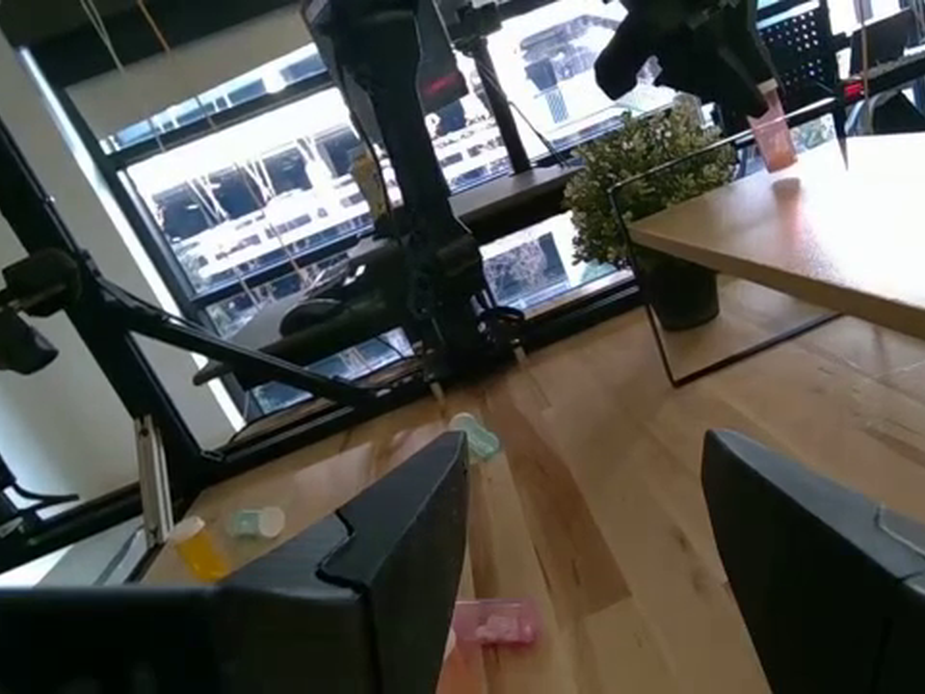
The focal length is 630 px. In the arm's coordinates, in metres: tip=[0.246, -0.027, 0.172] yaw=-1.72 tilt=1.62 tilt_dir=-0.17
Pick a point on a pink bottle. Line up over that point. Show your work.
Pink bottle: pixel (484, 621)
Spot straight below the gripper: below the picture
Offset right in the picture ≈ -0.106 m
Offset up in the picture ≈ 0.191 m
Picture right, in the arm's axes = (cos(yaw), sin(yaw)) = (cos(-1.72), sin(-1.72)) = (-0.149, -0.989)
Picture up, in the arm's axes = (-sin(yaw), cos(yaw)) = (0.989, -0.149)
Move = offset right × picture right + offset up × picture up = -0.106 × (-0.149, -0.989) + 0.191 × (0.989, -0.149) = (0.205, 0.076) m
New position = tip + move = (0.246, -0.027) + (0.205, 0.076) = (0.451, 0.049) m
Distance to move = √(0.205² + 0.076²) = 0.219 m
Lined up before the move (within 0.02 m)? 0.219 ≥ 0.02, so no
